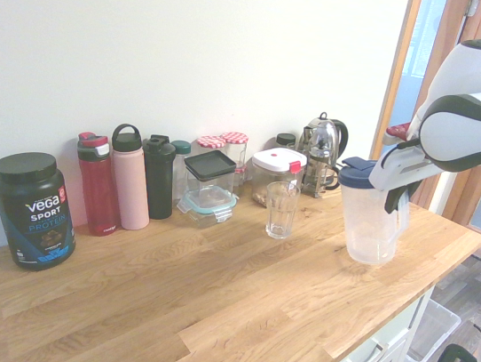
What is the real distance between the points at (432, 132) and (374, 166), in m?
0.154
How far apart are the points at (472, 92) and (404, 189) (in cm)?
21.5
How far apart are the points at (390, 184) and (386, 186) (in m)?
0.009
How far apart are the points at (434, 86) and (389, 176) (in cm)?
15.2
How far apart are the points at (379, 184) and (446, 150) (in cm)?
16.5
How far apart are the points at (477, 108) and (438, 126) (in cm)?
4.5
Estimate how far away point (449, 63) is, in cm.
50.0
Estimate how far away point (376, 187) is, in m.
0.600
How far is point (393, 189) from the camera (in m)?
0.668
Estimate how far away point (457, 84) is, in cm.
49.3
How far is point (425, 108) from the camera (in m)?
0.552
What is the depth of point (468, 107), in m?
0.410
